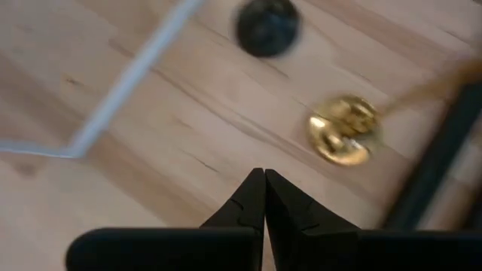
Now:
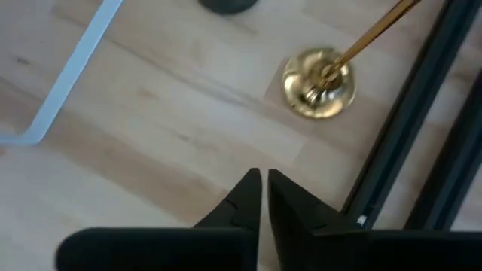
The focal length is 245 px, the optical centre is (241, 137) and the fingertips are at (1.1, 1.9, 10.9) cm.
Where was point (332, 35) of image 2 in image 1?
[359, 86]
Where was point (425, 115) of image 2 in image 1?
[451, 170]
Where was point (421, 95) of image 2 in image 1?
[447, 152]
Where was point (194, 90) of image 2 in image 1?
[224, 124]
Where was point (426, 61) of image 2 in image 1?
[453, 120]
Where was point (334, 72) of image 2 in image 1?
[359, 121]
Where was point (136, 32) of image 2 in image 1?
[178, 66]
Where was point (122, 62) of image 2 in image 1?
[162, 92]
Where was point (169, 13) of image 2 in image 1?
[209, 51]
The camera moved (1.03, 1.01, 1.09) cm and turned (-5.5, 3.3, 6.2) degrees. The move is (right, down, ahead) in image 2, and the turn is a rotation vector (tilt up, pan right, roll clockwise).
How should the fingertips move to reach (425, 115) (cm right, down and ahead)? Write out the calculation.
Same point in image 1: (451, 170)
Lens distortion: small, but the shift is too small to rely on once the turn is undone
Estimated depth ≈ 21.1 cm
Right of the camera ≈ 16.1 cm
Down from the camera ≈ -1.9 cm
From the fingertips = (right, down, depth) − fingertips = (16.1, -1.9, 21.1) − (1.1, 1.9, 10.9) = (15.0, -3.8, 10.2) cm
If I closed now, would that point be between the fingertips? no
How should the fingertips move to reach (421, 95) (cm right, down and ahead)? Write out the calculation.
Same point in image 1: (447, 152)
Lens distortion: small
With the camera's turn undone = (447, 152) rotated by (5.5, -3.3, -6.2) degrees = (424, 108)
Parallax in y = 108 − 95 = 13 px
Pixels from centre = 108 − 137 = -29 px
Depth = (focal length × move down − pixels from centre × move ahead) / parallax = (245 × 1.01 − (-29) × 1.09) / 13 = (247.45 − (-31.61)) / 13 = 279.06 / 13 = 21.5 cm
Right of the camera ≈ 16.0 cm
Down from the camera ≈ -3.7 cm
From the fingertips = (right, down, depth) − fingertips = (16.0, -3.7, 21.5) − (1.1, 1.9, 10.9) = (14.9, -5.6, 10.6) cm
If I closed now, would that point be between the fingertips? no
